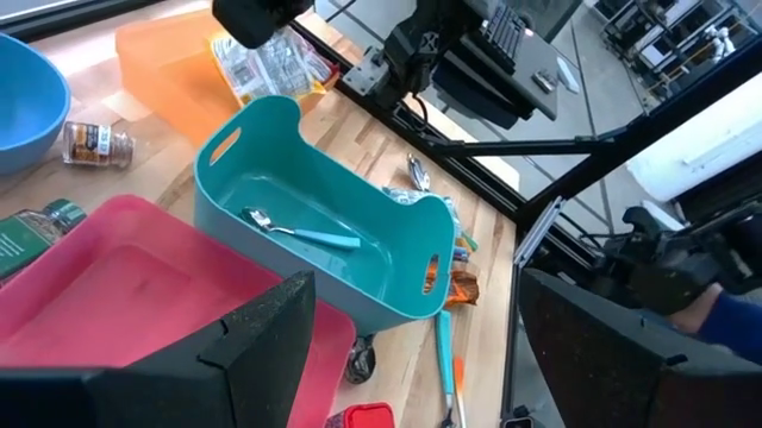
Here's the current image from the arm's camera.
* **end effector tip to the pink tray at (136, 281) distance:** 0.356 m.
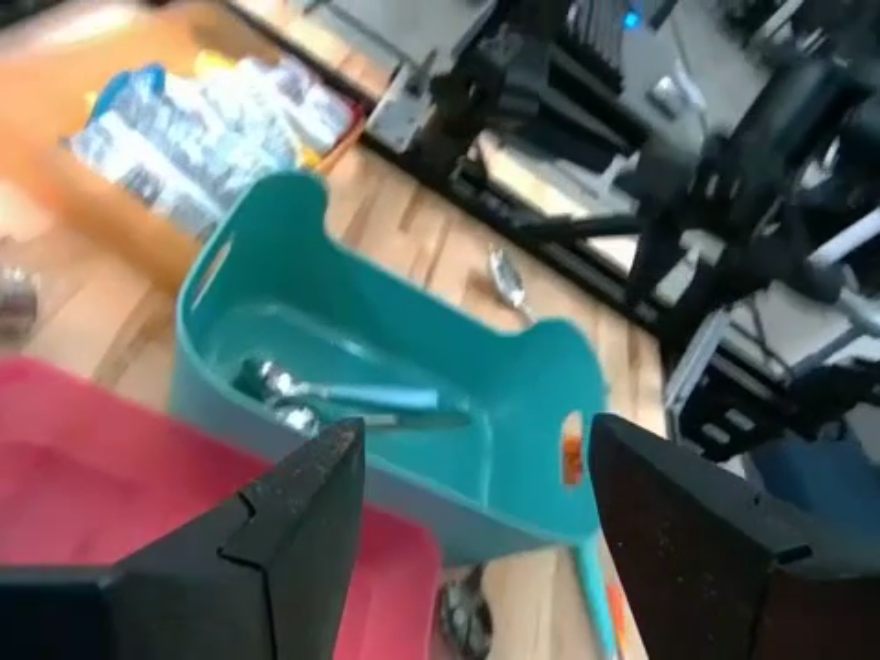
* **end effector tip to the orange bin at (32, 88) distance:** 0.445 m.
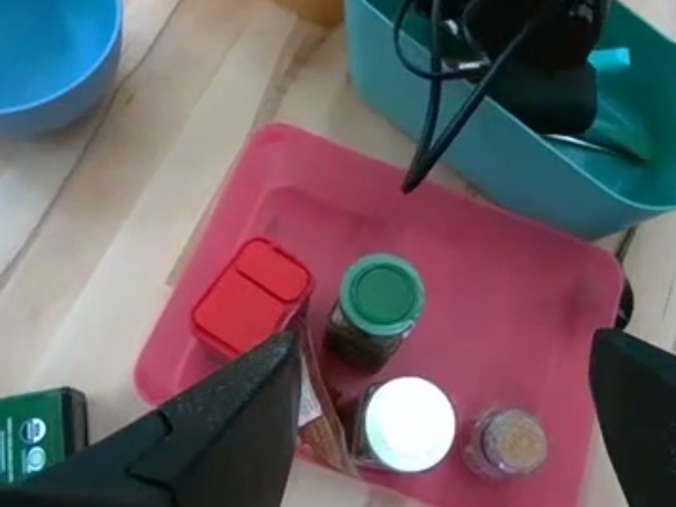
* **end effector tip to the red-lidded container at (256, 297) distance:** 0.236 m.
